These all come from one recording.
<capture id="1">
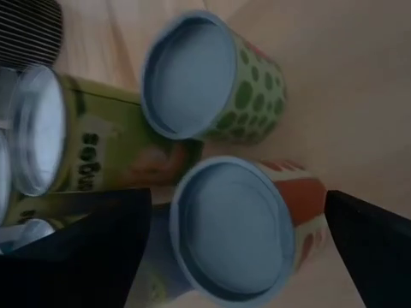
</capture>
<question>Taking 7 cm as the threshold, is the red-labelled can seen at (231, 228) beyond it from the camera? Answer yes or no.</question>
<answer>Yes</answer>
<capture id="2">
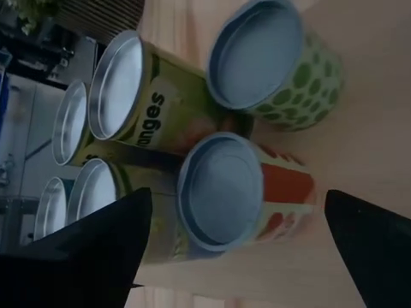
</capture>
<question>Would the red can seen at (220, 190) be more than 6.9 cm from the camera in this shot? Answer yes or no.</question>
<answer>Yes</answer>
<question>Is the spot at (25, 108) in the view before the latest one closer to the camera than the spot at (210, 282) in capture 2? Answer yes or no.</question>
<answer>Yes</answer>
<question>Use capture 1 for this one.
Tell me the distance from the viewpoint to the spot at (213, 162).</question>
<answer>13.1 cm</answer>
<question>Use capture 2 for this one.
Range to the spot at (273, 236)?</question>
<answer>15.7 cm</answer>
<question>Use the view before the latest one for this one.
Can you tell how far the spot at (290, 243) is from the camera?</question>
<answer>10.5 cm</answer>
